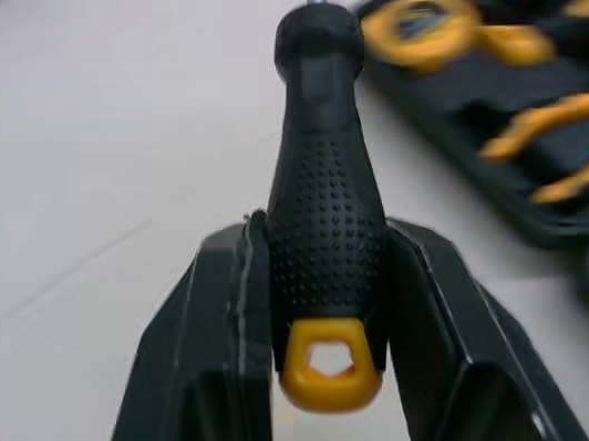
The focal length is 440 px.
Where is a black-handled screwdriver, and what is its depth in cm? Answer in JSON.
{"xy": [326, 221], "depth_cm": 8.0}
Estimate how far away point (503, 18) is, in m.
0.278
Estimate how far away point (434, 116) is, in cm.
25.5
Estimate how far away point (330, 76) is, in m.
0.094
